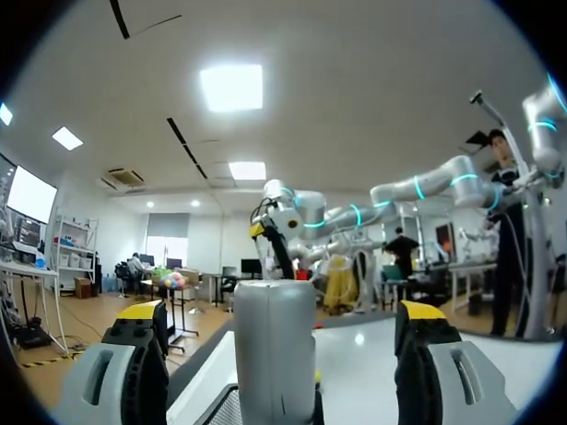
Quick one: depth of point (127, 159) in metres? Leave out the unit.
2.51
What's the distance to point (179, 261) from the camera position in metres? Leave out the unit.
4.43
Estimate the camera's range to point (335, 383). Answer in metres. Leave out the unit.
0.22
How much farther from the camera is point (232, 249) than point (163, 140) in metres? Leave out the unit.
2.36
Say the depth of point (226, 348). Answer in metres. Leave out the unit.
0.37
How far is point (398, 110) from me, looking through this camera in metres? Leave out the unit.
1.83
